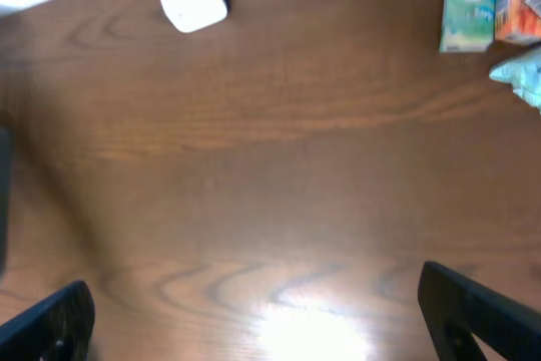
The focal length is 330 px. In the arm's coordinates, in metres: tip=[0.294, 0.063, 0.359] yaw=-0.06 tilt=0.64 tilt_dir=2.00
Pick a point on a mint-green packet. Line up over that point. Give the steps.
Mint-green packet: pixel (534, 71)
Spot straight below the gripper: (335, 238)
Error right in the picture ≈ 0.219 m
Error up in the picture ≈ 0.187 m
Picture right, in the arm's axes = (cos(yaw), sin(yaw)) = (cos(-0.06), sin(-0.06)) = (0.998, -0.060)
Picture up, in the arm's axes = (-sin(yaw), cos(yaw)) = (0.060, 0.998)
Move = error right × picture right + error up × picture up = 0.219 × (0.998, -0.060) + 0.187 × (0.060, 0.998) = (0.230, 0.173) m
New position = tip + move = (0.294, 0.063) + (0.230, 0.173) = (0.524, 0.236) m
Distance to move = √(0.230² + 0.173²) = 0.288 m
Lined up before the move (within 0.02 m)? 0.288 ≥ 0.02, so no
